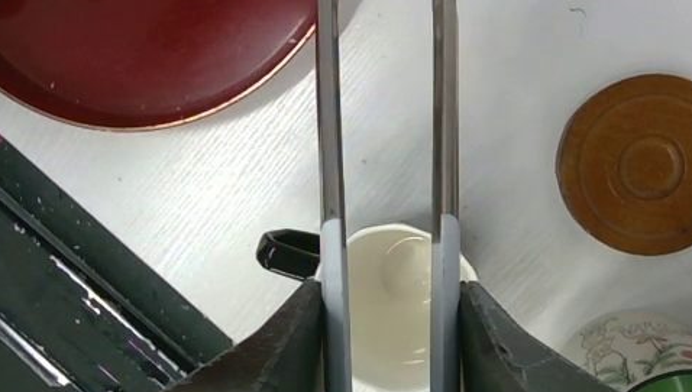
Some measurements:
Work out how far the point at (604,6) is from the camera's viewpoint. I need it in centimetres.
Roughly 37.0 centimetres from the viewpoint.
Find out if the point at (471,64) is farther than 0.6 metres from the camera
Nope
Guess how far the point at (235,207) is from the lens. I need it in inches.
It's 16.7 inches away.
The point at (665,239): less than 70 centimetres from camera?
Yep
